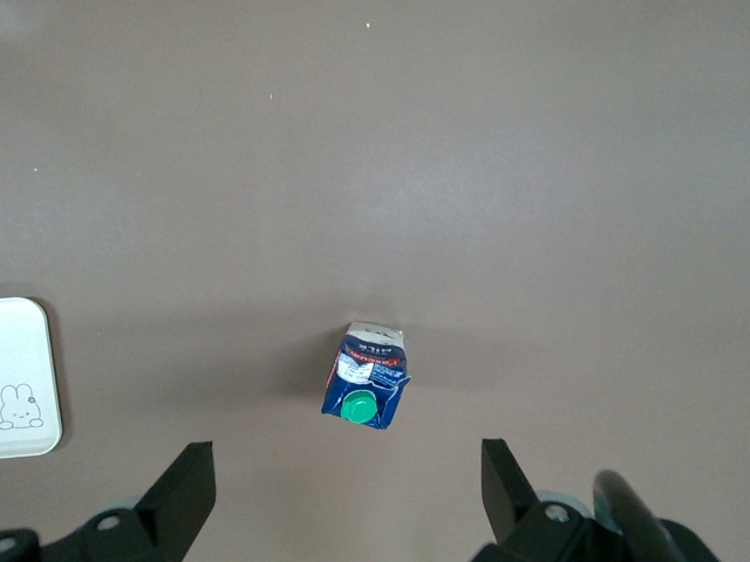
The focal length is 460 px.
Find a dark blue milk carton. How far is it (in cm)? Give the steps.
Location: (368, 379)
Opposite edges: (334, 362), (404, 386)
Size in the image = sqrt((404 - 334)**2 + (386 - 362)**2) = 74 px
True size ~ 7.1 cm
Depth = focal length * true size / size in the image = 460 * 7.1 / 74 = 44.1 cm
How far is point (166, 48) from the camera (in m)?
0.580
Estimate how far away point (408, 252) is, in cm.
61.3
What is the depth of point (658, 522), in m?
0.110
